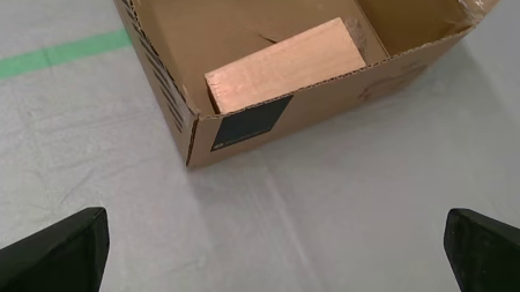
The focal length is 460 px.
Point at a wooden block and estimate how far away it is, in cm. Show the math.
Position in the image: (322, 53)
Edges: (213, 97), (352, 41)
Size in the image = √((352 − 213)² + (97 − 41)²) = 150 px
True size ≈ 12.2 cm
Depth = focal length × true size ÷ size in the image = 460 × 12.2 ÷ 150 = 37.4 cm
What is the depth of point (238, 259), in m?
0.361
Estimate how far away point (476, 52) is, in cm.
46.7
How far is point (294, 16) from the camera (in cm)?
44.2
